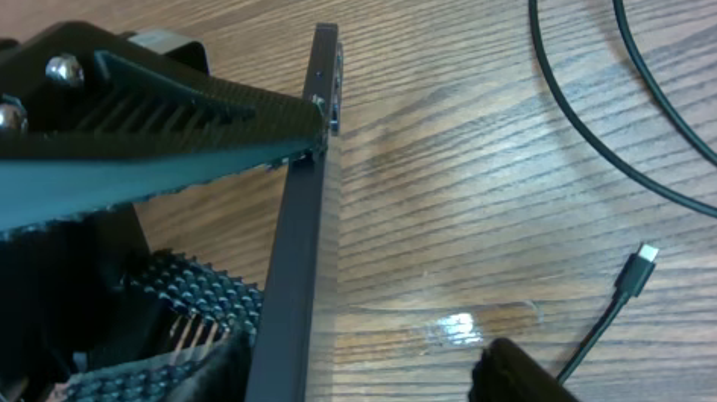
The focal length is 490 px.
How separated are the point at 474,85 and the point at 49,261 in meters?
0.228

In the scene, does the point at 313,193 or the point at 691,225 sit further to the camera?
the point at 691,225

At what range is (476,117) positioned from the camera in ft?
0.933

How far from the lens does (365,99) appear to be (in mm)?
308

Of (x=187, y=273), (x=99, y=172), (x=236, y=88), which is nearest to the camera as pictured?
(x=99, y=172)

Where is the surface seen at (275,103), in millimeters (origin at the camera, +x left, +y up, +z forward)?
(19, 23, 114)

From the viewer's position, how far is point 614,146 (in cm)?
25.9

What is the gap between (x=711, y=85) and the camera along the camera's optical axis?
0.245 m

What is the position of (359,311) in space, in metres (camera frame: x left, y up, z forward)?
(-0.001, -0.066, 0.300)

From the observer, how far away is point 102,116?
0.377ft

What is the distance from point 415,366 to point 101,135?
23.3 centimetres

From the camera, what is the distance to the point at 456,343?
0.918 ft

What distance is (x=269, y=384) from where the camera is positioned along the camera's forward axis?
0.074 m

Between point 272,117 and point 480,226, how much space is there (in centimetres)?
19.4

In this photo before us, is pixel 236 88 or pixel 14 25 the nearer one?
pixel 236 88

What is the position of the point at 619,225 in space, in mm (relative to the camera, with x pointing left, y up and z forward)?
(-139, -13, 256)

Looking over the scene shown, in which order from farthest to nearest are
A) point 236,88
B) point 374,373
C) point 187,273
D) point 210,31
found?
1. point 210,31
2. point 374,373
3. point 187,273
4. point 236,88

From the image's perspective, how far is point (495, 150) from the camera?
27.9cm

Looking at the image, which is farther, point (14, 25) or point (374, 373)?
point (14, 25)

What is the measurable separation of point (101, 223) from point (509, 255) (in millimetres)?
202

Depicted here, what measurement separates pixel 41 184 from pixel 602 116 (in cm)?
26.0

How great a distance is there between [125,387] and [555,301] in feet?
0.687

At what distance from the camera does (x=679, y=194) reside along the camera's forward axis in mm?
246
